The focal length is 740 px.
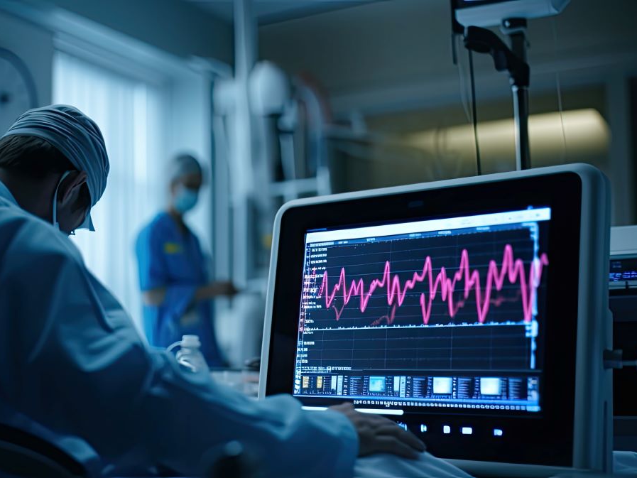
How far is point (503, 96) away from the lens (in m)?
4.47

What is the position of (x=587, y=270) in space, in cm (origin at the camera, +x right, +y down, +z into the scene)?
(27, 3, 75)

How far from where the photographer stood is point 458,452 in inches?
31.2

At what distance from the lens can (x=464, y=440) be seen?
79 centimetres

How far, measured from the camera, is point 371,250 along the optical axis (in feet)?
3.00

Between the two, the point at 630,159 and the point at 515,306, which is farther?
the point at 630,159

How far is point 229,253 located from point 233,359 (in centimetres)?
132

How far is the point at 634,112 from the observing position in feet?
13.9

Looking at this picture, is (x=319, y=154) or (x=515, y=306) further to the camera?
(x=319, y=154)

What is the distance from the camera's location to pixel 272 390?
953 mm

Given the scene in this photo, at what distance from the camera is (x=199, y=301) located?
12.4 feet

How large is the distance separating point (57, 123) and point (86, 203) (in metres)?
0.14

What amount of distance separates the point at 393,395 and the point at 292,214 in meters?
0.29

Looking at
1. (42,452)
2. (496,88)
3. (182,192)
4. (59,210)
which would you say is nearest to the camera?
(42,452)

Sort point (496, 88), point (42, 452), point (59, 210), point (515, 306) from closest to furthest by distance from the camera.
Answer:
point (42, 452) → point (515, 306) → point (59, 210) → point (496, 88)

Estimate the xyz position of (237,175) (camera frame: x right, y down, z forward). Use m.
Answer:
(-0.43, -0.34, 3.95)

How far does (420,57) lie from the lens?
4.80 meters

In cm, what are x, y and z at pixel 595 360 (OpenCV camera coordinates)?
(27, 12, 73)

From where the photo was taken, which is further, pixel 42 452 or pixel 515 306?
pixel 515 306

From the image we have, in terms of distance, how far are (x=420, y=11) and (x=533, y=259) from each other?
419 centimetres

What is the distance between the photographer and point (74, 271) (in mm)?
639

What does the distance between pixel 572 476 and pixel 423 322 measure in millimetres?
236

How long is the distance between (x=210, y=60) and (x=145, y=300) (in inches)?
87.4
